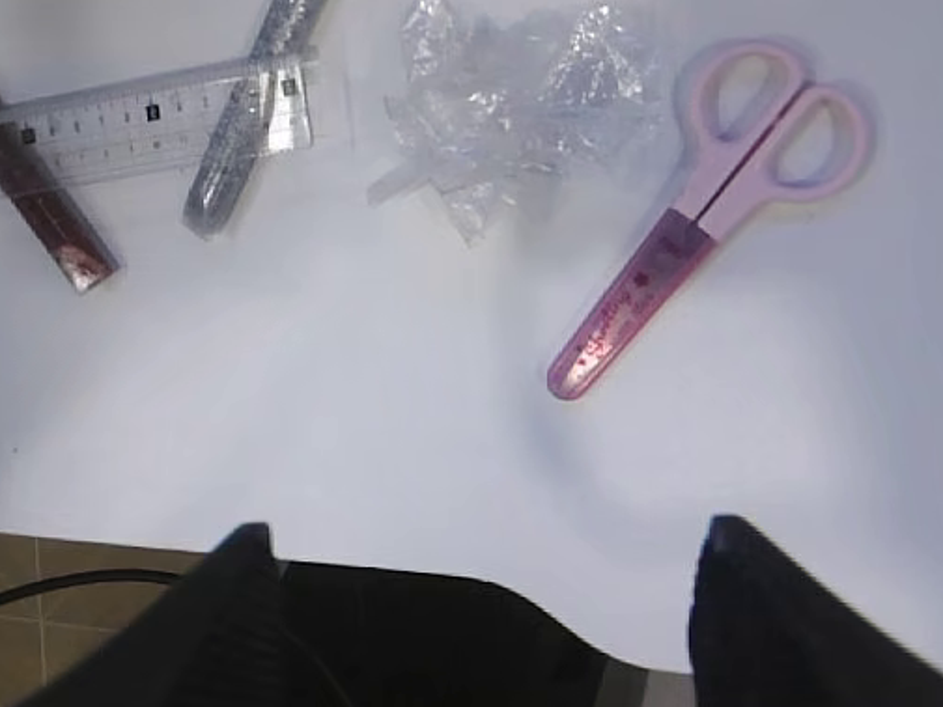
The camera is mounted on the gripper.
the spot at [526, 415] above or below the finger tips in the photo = Above.
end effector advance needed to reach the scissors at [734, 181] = 17 cm.
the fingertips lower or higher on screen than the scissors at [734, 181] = Lower.
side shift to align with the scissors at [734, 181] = 8 cm to the right.
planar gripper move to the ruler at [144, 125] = 11 cm to the left; 1 cm up.
